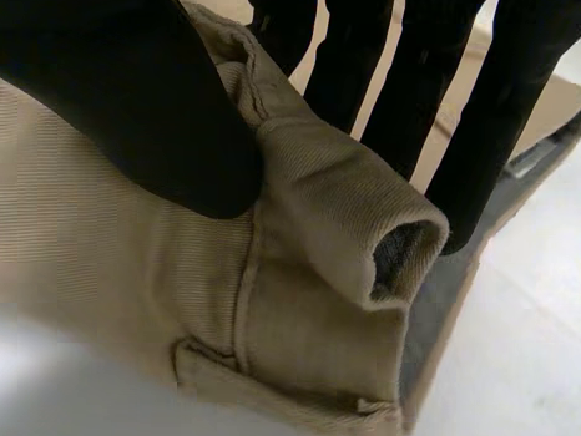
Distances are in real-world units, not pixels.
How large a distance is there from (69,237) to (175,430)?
0.186 feet

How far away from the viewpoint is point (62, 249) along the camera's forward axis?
12.8 cm

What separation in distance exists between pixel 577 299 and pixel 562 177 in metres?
0.109

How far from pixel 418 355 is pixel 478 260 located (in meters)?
0.067

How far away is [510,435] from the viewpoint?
0.154 meters

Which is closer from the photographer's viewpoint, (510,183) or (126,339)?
(126,339)

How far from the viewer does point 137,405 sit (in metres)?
0.125

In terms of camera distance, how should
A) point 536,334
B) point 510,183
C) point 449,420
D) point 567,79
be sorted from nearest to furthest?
point 449,420 → point 536,334 → point 510,183 → point 567,79

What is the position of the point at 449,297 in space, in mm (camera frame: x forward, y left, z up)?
(190, -62, -31)

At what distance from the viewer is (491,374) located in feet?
0.556

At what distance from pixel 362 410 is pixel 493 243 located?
132 millimetres

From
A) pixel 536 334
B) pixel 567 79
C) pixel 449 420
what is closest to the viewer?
pixel 449 420

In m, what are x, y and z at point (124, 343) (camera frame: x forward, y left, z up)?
(0.130, 0.044, -0.034)

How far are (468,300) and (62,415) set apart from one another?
14.7 cm

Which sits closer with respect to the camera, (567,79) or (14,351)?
(14,351)

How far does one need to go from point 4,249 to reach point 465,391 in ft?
0.479

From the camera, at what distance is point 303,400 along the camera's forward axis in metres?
0.127

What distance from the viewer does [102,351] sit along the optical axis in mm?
131

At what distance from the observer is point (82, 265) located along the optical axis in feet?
0.420

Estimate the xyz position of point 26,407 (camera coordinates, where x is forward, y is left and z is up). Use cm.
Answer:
(11.8, 6.5, -4.7)

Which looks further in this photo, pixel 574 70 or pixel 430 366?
pixel 574 70

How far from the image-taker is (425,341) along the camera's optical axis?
17.0cm

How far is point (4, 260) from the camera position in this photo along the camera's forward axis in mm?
129
